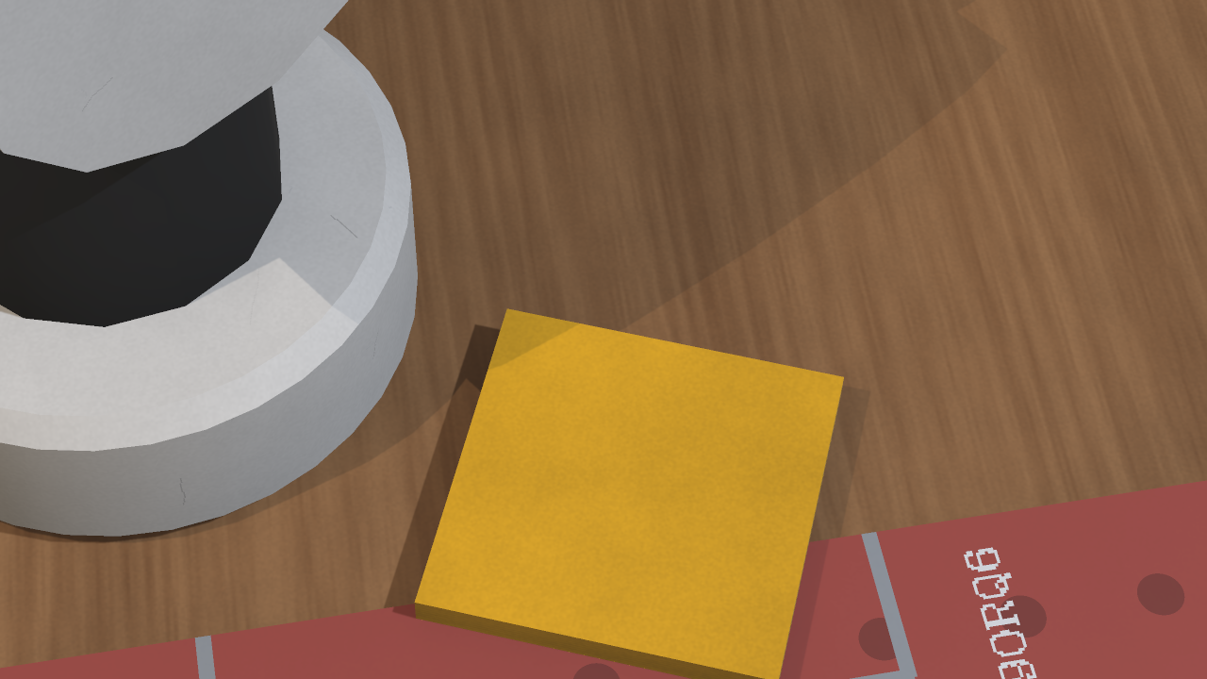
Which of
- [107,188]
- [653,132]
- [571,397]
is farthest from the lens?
[653,132]

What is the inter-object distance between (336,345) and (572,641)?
0.062 metres

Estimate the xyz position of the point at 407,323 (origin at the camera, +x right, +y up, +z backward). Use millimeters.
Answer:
(-35, 3, -441)

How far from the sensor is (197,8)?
34.0cm

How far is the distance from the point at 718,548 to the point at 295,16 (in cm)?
11.8

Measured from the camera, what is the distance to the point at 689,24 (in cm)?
49.2

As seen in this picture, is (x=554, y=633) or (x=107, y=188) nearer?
(x=107, y=188)

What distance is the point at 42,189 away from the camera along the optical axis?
377mm

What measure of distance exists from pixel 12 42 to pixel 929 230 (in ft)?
0.659

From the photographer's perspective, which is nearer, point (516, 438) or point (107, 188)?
point (107, 188)

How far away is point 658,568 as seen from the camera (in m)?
0.413

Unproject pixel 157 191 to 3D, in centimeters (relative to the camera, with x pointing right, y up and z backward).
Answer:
(-6.9, 2.3, -38.4)

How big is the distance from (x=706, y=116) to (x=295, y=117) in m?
0.087

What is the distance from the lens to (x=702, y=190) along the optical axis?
469 mm

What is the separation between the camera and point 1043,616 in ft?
1.363

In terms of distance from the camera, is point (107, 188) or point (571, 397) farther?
point (571, 397)

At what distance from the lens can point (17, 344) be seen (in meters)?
0.404

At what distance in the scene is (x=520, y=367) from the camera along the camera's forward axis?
0.435 metres

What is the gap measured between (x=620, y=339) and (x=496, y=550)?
4.7 centimetres

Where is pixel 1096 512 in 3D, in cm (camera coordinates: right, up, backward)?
(8.4, -3.0, -42.7)

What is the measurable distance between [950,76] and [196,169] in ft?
0.543

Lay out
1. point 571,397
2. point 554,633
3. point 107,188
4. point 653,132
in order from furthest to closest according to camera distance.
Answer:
point 653,132
point 571,397
point 554,633
point 107,188

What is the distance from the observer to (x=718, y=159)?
47.3 cm
